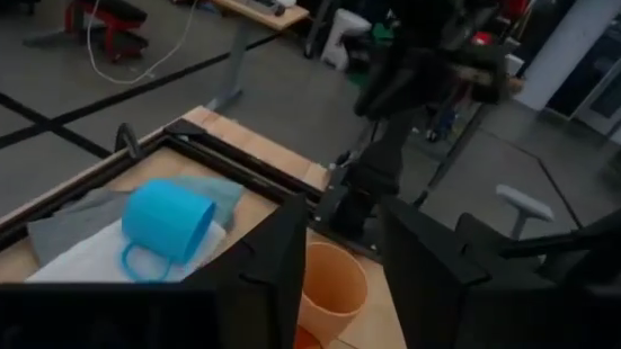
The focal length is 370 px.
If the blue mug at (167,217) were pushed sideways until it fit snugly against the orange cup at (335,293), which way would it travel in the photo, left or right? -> Right
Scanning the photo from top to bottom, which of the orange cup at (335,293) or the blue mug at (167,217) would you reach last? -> The orange cup
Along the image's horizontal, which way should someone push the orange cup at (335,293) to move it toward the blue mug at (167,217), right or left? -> Left
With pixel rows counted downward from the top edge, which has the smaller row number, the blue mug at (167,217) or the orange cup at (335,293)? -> The blue mug
